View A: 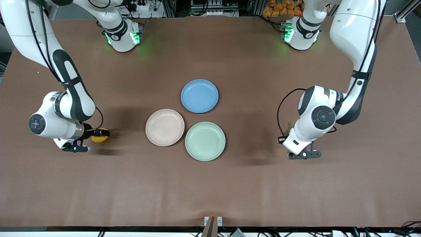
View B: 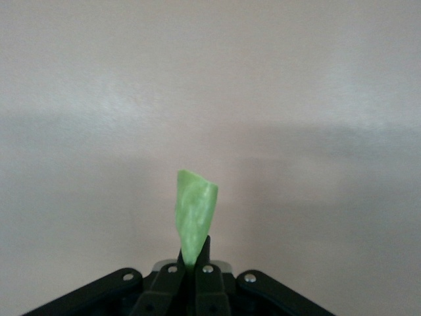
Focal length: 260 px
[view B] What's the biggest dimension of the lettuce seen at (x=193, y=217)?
4.6 centimeters
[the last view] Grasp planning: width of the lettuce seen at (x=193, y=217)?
1.8 centimeters
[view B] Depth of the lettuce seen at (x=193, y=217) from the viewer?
12.8 centimeters
